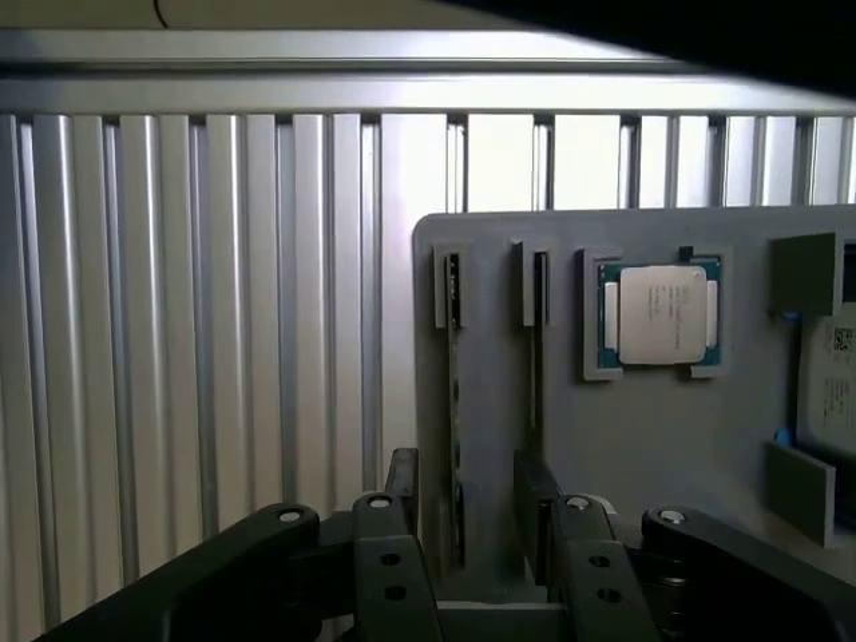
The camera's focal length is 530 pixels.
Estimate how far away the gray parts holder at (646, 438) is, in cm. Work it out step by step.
True size ≈ 17.1 cm
Edges: (418, 408), (787, 401)
Apparent size = √((787 - 418)² + (408 - 401)²) = 369 px
Depth = focal length × true size / apparent size = 530 × 17.1 / 369 = 24.6 cm
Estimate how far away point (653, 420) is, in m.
0.242
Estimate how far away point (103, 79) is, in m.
0.244
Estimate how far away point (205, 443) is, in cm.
25.4
